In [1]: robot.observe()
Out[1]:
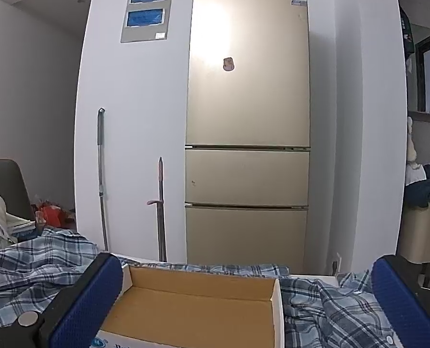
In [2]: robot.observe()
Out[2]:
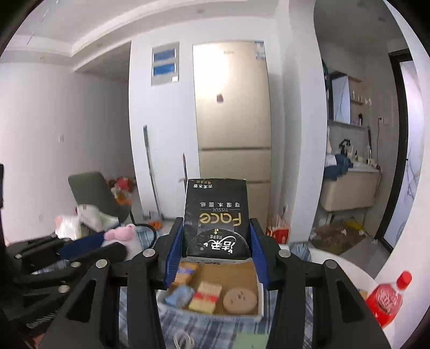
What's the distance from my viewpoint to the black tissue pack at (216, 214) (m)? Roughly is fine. About 0.1 meters.
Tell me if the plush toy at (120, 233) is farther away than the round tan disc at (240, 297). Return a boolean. False
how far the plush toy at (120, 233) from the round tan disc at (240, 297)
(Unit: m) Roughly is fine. About 0.3 meters.
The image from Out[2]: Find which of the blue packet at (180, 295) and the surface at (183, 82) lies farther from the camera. The surface at (183, 82).
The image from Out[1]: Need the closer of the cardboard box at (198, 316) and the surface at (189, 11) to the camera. The cardboard box at (198, 316).
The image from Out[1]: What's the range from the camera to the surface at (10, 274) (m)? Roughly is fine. About 0.4 meters.
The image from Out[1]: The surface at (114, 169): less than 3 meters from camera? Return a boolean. True
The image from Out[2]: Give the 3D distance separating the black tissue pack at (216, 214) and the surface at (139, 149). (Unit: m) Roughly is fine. About 1.9 meters.
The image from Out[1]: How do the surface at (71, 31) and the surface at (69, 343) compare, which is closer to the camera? The surface at (69, 343).
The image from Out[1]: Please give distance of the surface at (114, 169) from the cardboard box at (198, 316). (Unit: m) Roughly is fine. About 1.6 meters.
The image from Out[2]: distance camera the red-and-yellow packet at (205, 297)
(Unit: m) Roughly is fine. About 0.3 meters.
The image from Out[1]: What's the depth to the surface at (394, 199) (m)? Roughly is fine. About 1.2 meters.
